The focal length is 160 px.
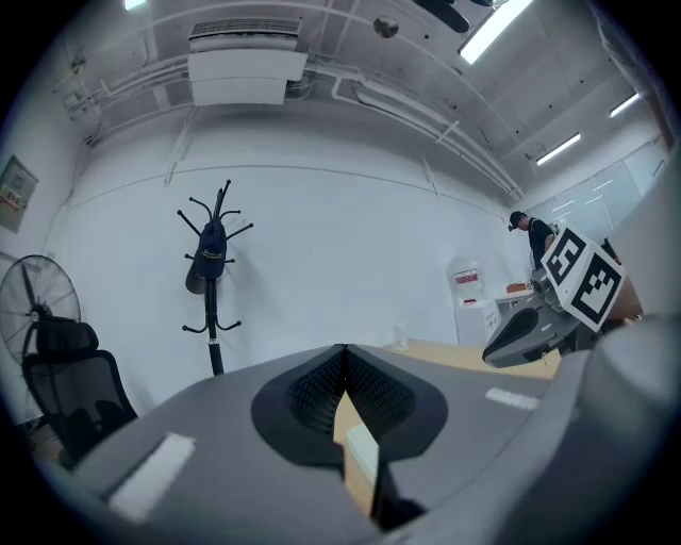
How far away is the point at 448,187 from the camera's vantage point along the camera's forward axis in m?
1.786

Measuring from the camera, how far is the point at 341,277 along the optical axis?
3.218 feet

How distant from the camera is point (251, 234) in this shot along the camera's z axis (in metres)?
0.860

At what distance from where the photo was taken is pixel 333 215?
107.2 cm

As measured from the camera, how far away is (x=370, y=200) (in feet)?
4.011

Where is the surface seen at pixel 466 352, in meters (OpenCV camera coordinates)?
(0.555, 0.375, 0.567)

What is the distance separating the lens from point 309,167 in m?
1.111

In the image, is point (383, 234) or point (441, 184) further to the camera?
point (441, 184)

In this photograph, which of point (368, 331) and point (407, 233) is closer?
point (368, 331)

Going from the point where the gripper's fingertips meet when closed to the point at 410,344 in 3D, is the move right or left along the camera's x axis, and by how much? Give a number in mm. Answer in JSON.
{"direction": "right", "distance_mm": 405}

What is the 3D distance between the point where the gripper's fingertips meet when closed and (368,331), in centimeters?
92.1

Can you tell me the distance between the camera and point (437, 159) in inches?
76.12

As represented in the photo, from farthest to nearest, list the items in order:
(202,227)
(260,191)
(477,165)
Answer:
1. (477,165)
2. (260,191)
3. (202,227)

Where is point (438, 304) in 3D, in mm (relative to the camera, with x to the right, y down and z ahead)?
(805, 298, 1212)

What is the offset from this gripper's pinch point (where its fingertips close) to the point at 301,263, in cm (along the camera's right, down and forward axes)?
(-24.8, -8.9, 81.2)

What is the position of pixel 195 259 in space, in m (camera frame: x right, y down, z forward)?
(-0.647, -0.045, 0.559)

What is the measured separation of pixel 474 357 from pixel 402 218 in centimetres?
112.2

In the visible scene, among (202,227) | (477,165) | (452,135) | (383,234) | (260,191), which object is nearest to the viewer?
(202,227)

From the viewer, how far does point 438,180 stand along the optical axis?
173.6cm

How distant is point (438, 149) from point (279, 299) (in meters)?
3.178

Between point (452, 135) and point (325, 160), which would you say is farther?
point (452, 135)

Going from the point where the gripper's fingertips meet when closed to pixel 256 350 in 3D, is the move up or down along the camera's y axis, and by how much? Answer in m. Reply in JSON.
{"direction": "down", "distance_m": 0.372}

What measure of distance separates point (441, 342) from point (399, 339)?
2.027 ft

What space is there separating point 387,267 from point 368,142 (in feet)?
4.637

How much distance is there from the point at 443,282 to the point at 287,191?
1.453 meters

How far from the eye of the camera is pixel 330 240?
101.7 cm

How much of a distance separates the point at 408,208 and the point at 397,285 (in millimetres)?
753
